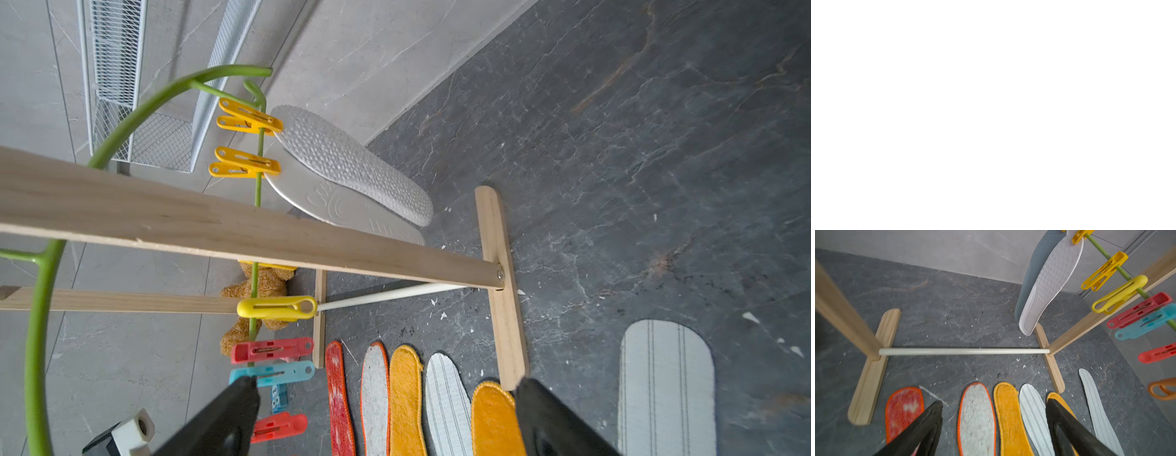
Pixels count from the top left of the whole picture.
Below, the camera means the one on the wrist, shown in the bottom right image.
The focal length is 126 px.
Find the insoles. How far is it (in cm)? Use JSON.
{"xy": [977, 417], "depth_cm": 25.0}
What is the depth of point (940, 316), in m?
0.352
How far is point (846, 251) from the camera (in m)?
0.369
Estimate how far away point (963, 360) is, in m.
0.310
